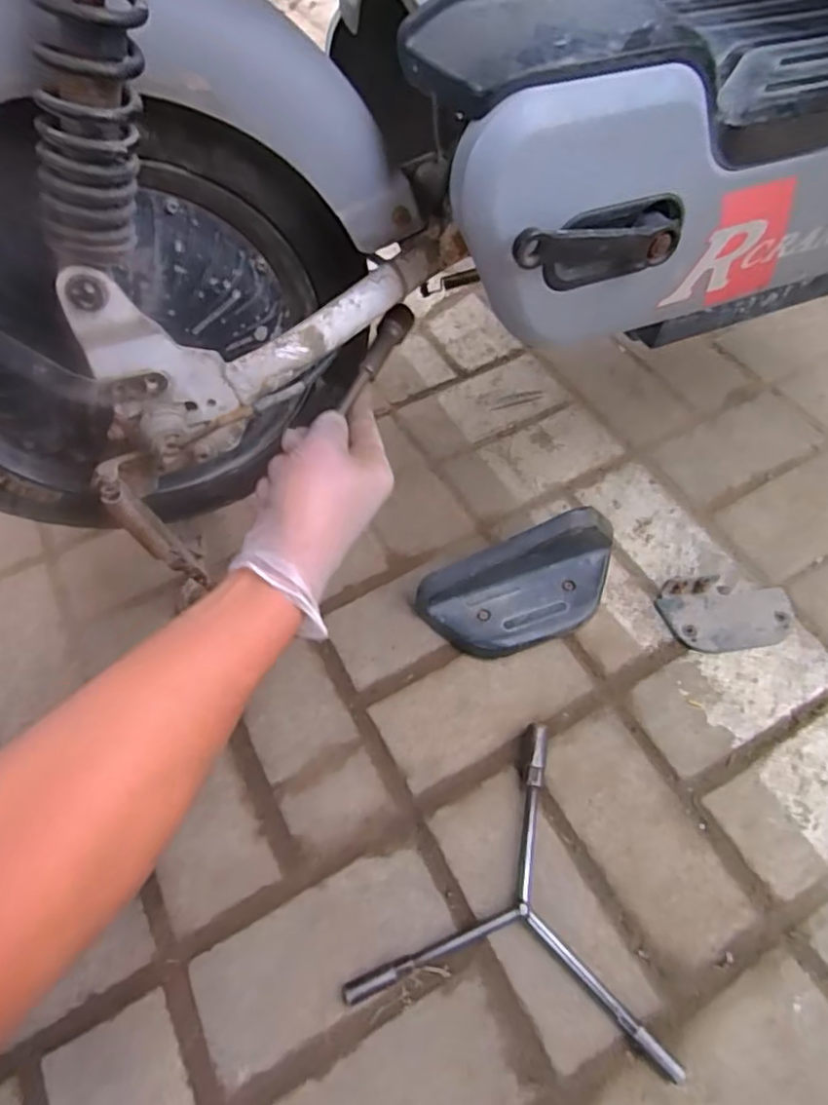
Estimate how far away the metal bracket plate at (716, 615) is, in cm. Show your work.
Opposite edges: (661, 618), (791, 604)
True size across the line of sight ≈ 12.0 cm
Size in the image = sqrt((791 - 661)^2 + (618 - 604)^2) = 131 px
Focal length ≈ 610 px
Depth = focal length * true size / size in the image = 610 * 12.0 / 131 = 55.9 cm
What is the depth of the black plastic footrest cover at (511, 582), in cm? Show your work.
Opposite edges: (417, 616), (612, 529)
True size across the line of sight ≈ 19.1 cm
Size in the image = sqrt((612 - 417)^2 + (616 - 529)^2) = 214 px
Depth = focal length * true size / size in the image = 610 * 19.1 / 214 = 54.4 cm
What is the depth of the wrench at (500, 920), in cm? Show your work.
Opposite edges: (529, 726), (681, 1083)
True size across the line of sight ≈ 29.1 cm
Size in the image = sqrt((681 - 529)^2 + (1083 - 726)^2) = 388 px
Depth = focal length * true size / size in the image = 610 * 29.1 / 388 = 45.8 cm
